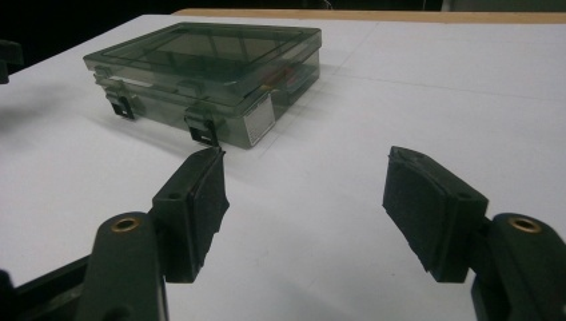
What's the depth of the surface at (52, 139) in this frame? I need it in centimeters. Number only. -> 29.2
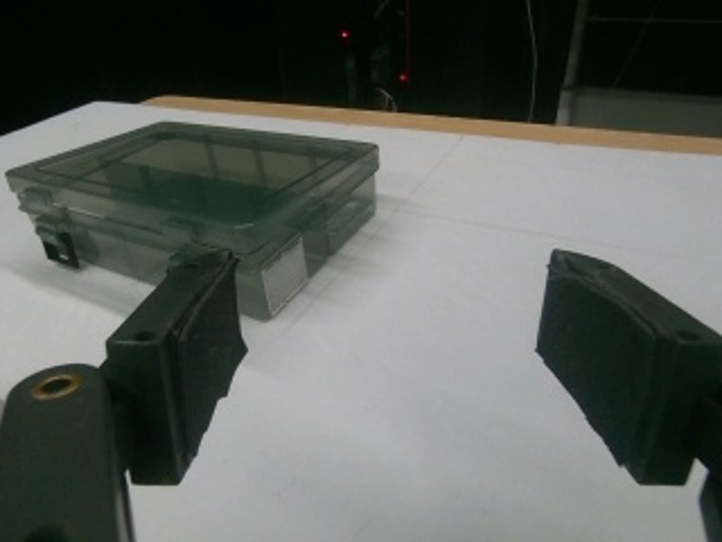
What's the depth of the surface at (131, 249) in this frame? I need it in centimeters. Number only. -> 27.1
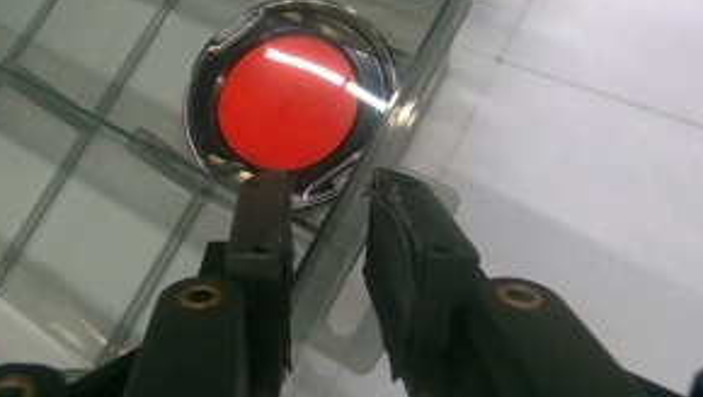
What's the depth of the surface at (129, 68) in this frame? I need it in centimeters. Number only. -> 16.8
